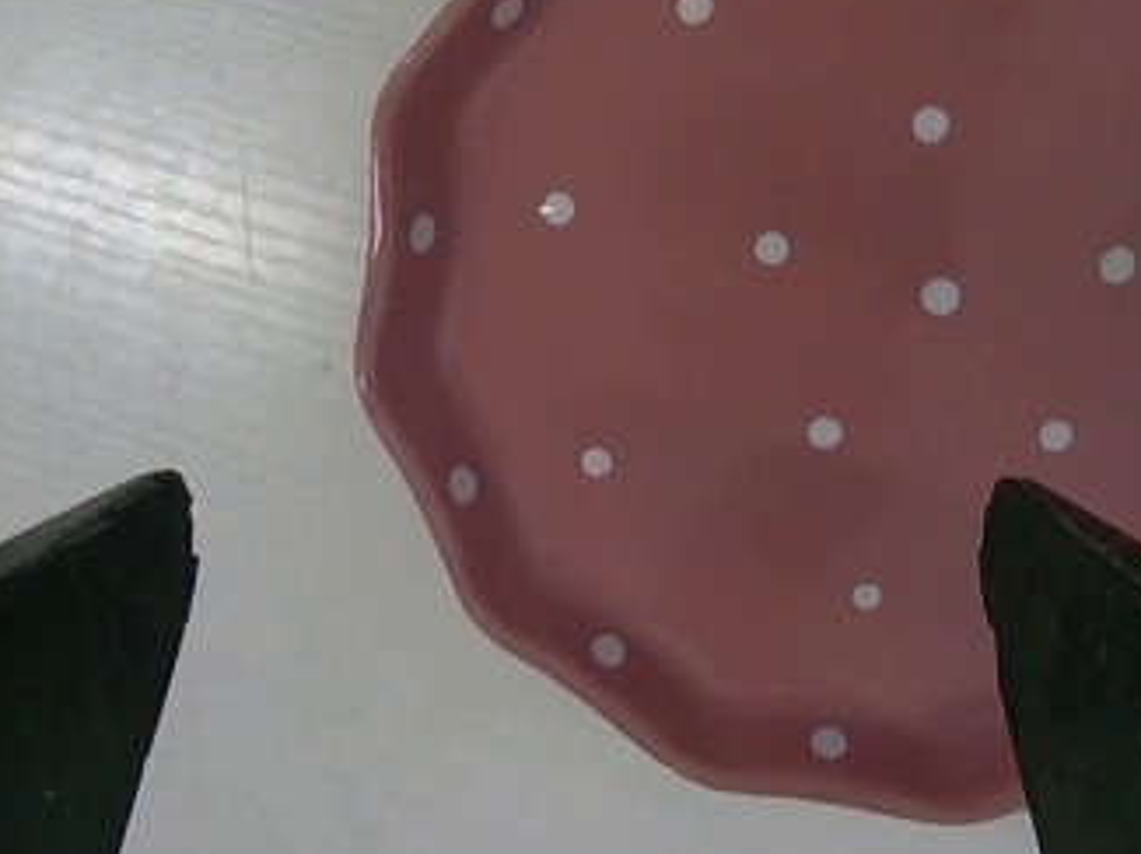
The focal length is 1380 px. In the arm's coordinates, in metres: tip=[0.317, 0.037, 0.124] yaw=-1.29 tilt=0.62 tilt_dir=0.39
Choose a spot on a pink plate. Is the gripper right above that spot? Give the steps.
Pink plate: pixel (946, 99)
Where the gripper would land: (654, 289)
Gap right in the image ≈ 0.050 m
Gap up in the image ≈ 0.034 m
Image right, in the arm's axes = (cos(yaw), sin(yaw)) = (cos(-1.29), sin(-1.29)) = (0.277, -0.961)
Image up, in the arm's axes = (-sin(yaw), cos(yaw)) = (0.961, 0.277)
Move = gap right × image right + gap up × image up = 0.050 × (0.277, -0.961) + 0.034 × (0.961, 0.277) = (0.047, -0.039) m
Target = tip + move = (0.317, 0.037) + (0.047, -0.039) = (0.364, -0.002) m
Length of the move = √(0.047² + (-0.039)²) = 0.061 m
Lined up (within 0.02 m)? 0.061 ≥ 0.02, so no
